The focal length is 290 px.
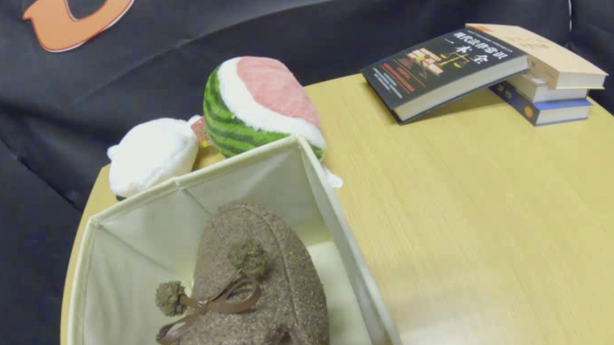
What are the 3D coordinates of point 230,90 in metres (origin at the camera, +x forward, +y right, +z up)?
(0.349, -0.097, 0.123)

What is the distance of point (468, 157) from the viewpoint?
358 mm

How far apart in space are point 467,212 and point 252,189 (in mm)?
239

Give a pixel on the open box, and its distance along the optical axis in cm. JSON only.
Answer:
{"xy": [122, 271], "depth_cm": 19.8}

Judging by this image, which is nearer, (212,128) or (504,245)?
(504,245)

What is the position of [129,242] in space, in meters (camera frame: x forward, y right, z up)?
(0.217, -0.160, -0.062)

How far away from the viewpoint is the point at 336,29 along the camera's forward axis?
602mm

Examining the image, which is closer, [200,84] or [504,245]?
[504,245]

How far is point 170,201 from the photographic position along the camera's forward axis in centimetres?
19.9

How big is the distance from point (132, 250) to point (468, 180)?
1.265 feet

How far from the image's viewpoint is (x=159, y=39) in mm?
519

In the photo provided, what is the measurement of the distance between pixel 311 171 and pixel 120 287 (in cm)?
19.2

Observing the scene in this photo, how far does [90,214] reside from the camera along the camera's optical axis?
0.483 meters

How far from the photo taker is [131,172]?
0.360 metres

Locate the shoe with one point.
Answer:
[255,290]

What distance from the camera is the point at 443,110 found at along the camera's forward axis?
45.2 centimetres

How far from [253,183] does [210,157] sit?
12.01 inches

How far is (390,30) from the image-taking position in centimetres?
62.0

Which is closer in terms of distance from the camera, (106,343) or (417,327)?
(106,343)
